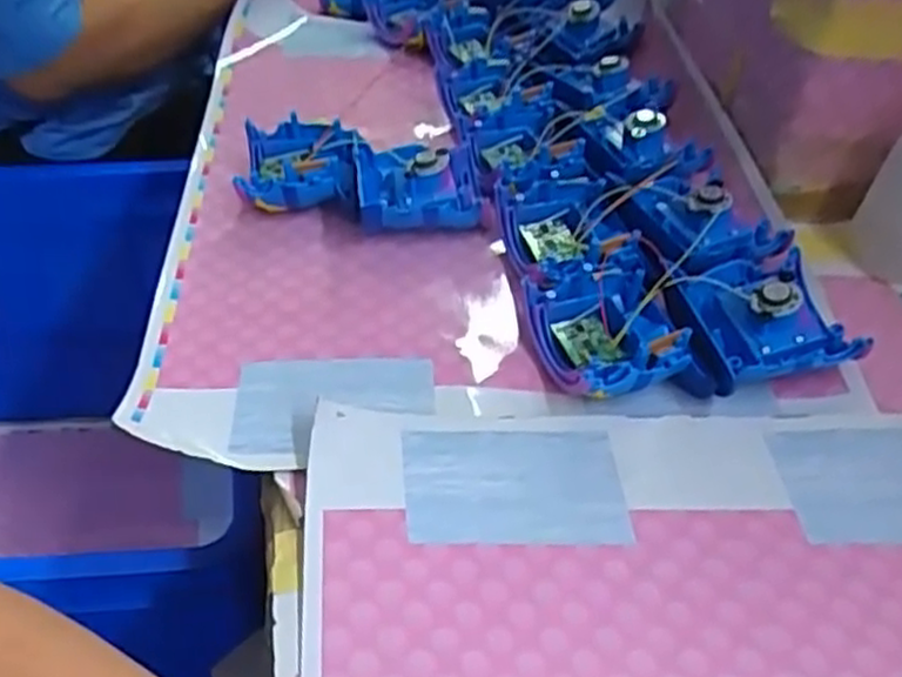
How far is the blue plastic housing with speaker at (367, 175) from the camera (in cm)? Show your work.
Endpoints: (237, 177), (482, 218)
Real size ~ 17.0 cm
Size in pixels = sqrt((482 - 237)**2 + (218 - 177)**2) = 248 px
Focal length ~ 840 px
Depth = focal length * real size / size in pixels = 840 * 17.0 / 248 = 57.6 cm
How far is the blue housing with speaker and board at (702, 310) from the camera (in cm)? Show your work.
Endpoints: (547, 371), (870, 338)
Real size ~ 18.6 cm
Size in pixels = sqrt((870 - 547)**2 + (371 - 338)**2) = 325 px
Depth = focal length * real size / size in pixels = 840 * 18.6 / 325 = 48.1 cm
